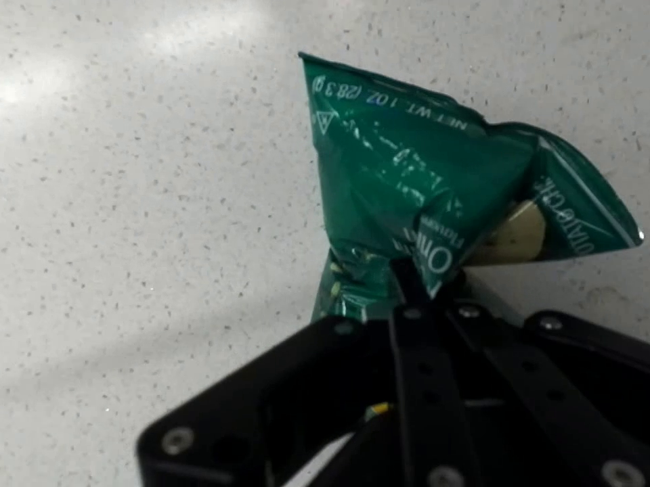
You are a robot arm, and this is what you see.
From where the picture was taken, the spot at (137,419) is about 27.7 centimetres away.
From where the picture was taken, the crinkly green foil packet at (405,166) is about 14.5 centimetres away.
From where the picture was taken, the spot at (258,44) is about 23.9 centimetres away.
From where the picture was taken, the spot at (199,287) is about 26.2 centimetres away.
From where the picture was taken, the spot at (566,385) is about 9.1 centimetres away.
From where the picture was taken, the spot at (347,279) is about 16.7 centimetres away.
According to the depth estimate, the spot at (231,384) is 10.0 centimetres from the camera.
